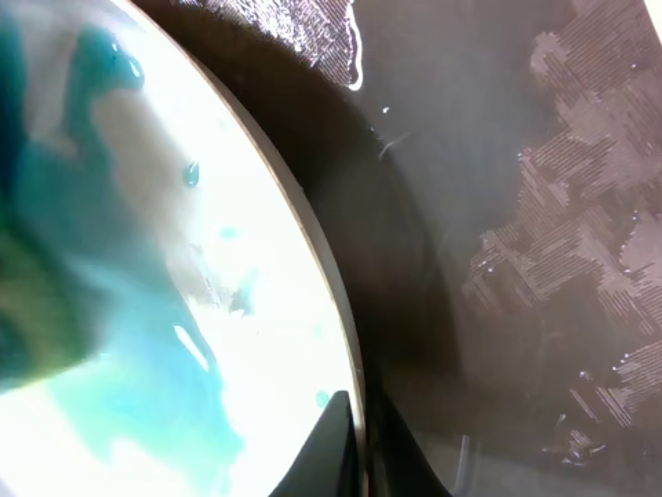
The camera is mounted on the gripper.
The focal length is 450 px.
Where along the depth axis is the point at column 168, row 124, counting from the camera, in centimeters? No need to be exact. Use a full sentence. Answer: In camera coordinates, the point at column 168, row 124 has a depth of 10 cm.
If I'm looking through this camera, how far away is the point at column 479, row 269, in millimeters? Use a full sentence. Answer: Relative to the camera, the point at column 479, row 269 sits at a depth of 82 mm.
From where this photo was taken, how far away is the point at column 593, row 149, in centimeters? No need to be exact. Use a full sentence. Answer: In camera coordinates, the point at column 593, row 149 has a depth of 7 cm.
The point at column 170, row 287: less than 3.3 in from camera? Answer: Nope
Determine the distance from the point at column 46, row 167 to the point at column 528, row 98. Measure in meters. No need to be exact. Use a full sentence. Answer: The real-world distance between the point at column 46, row 167 and the point at column 528, row 98 is approximately 0.12 m.
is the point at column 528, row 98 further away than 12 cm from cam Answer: Nope
